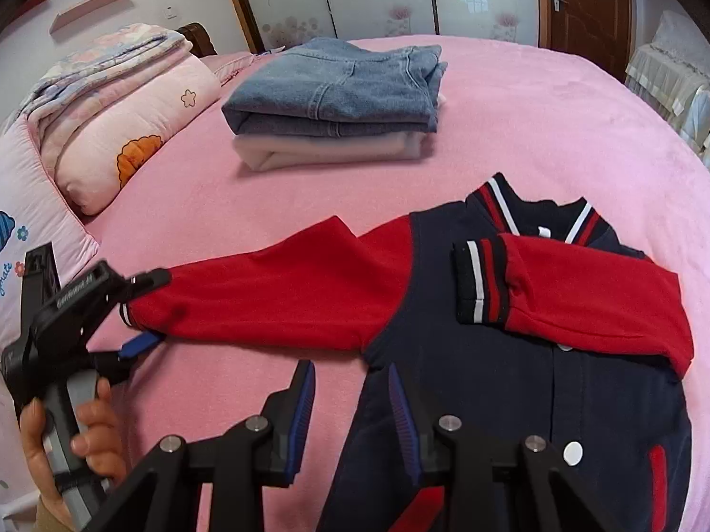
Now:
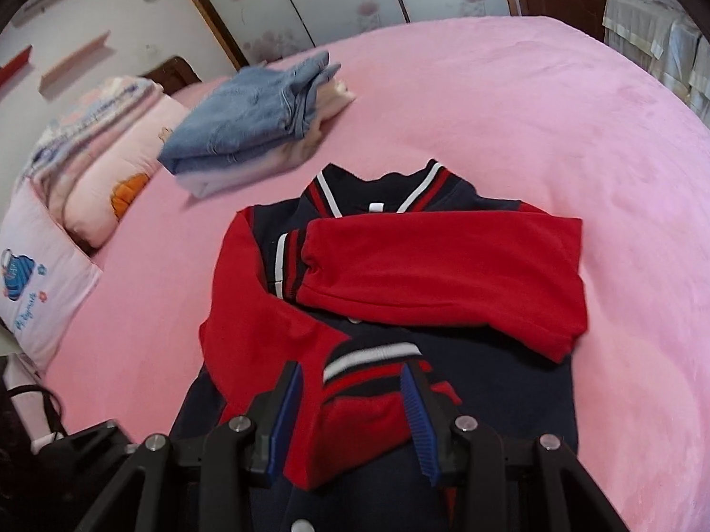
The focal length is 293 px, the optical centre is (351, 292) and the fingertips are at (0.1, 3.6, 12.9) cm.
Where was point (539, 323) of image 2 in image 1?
[680, 353]
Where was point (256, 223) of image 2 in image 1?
[422, 221]
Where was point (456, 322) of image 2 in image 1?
[643, 351]
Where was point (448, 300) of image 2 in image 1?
[638, 333]
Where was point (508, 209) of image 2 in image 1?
[641, 259]
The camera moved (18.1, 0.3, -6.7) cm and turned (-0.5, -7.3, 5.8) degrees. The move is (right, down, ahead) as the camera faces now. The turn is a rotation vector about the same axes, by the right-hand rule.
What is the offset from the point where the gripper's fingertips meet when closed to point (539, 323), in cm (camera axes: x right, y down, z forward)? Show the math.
Match in image 1: (680, 353)
Lens distortion: too large to triangulate
Depth by eye ≈ 15.0 cm
Right of the camera ≈ 11.4 cm
Down from the camera ≈ 1.9 cm
From the fingertips = (right, down, depth) - fingertips = (11.4, 1.9, 15.0) - (0.1, 3.6, 12.9) = (11.3, -1.7, 2.1) cm
Is that point where the fingertips would close? no
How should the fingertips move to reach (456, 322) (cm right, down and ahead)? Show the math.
Match in image 1: (643, 351)
Lens distortion: too large to triangulate
Depth by eye ≈ 17.4 cm
Right of the camera ≈ 6.6 cm
Down from the camera ≈ 1.9 cm
From the fingertips = (right, down, depth) - fingertips = (6.6, 1.9, 17.4) - (0.1, 3.6, 12.9) = (6.5, -1.7, 4.5) cm
Is that point where the fingertips would close? no
